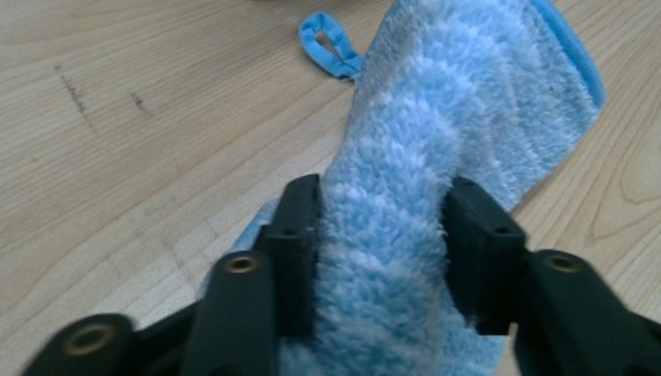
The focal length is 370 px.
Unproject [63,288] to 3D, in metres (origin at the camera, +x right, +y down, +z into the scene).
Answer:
(-0.094, 0.036, 0.132)

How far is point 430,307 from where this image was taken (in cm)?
8.6

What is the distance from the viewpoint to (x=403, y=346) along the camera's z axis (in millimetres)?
81

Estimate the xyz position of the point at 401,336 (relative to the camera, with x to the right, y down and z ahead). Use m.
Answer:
(0.016, 0.033, 0.081)

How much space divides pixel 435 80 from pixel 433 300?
56 mm

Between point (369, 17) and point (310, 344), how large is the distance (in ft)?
0.554

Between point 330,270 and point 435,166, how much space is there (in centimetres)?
3.7

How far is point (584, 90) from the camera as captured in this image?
125mm

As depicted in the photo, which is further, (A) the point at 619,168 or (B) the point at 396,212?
(A) the point at 619,168

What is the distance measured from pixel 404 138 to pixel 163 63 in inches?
5.20

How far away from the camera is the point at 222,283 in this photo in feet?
0.209

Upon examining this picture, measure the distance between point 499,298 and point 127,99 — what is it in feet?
0.538

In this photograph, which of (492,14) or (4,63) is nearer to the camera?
(492,14)

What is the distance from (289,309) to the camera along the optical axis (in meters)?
0.075

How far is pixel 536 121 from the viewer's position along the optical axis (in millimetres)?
126

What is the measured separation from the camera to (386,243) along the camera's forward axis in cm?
8.6

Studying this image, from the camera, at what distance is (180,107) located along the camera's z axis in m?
0.163

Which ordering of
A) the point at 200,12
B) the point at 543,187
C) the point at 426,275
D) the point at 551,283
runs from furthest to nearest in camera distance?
the point at 200,12 > the point at 543,187 > the point at 426,275 > the point at 551,283

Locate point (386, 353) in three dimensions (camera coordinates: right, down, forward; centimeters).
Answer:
(1.2, 3.6, 7.9)

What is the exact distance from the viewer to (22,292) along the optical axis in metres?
0.130

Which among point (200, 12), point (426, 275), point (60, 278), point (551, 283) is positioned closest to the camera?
point (551, 283)

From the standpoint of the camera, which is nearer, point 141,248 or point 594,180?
point 141,248

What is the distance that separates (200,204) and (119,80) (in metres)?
0.072
